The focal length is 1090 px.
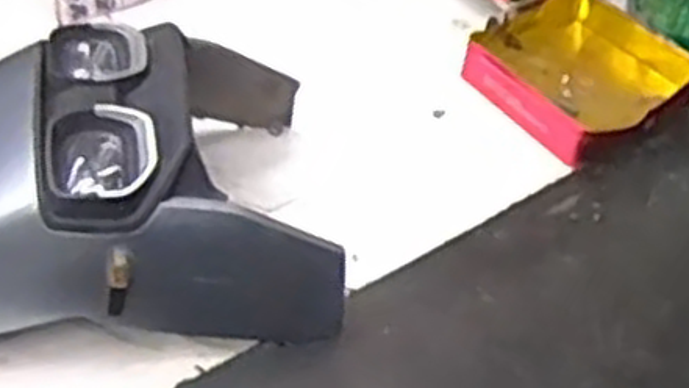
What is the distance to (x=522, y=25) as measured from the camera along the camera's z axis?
1.626m

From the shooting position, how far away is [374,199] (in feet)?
4.580

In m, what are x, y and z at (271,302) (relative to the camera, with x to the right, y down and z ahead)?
(-0.079, 0.117, 1.172)

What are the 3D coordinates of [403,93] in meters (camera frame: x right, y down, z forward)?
(0.084, -0.143, 1.550)

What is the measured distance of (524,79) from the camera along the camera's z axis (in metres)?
1.513

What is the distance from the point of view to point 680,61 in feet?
5.268

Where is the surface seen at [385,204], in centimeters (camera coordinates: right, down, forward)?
(5.1, 1.3, 139.0)

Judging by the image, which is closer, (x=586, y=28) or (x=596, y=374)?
(x=596, y=374)

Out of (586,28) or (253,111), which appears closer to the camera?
(253,111)

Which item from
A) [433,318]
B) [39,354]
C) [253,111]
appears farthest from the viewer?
[253,111]

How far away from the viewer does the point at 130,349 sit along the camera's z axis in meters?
1.144

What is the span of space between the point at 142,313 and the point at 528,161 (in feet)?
1.914

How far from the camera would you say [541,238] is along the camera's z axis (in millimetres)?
1377

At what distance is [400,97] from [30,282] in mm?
635

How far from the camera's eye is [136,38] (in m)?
1.246

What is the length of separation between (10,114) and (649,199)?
0.804 meters

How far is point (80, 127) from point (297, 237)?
0.835ft

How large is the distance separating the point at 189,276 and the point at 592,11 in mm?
874

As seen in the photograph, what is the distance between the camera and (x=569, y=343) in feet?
4.136

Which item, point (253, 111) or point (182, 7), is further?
point (182, 7)

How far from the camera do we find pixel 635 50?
1.633 m

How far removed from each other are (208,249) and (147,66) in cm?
23.5

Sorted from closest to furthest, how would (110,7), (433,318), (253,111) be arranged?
(433,318) < (253,111) < (110,7)
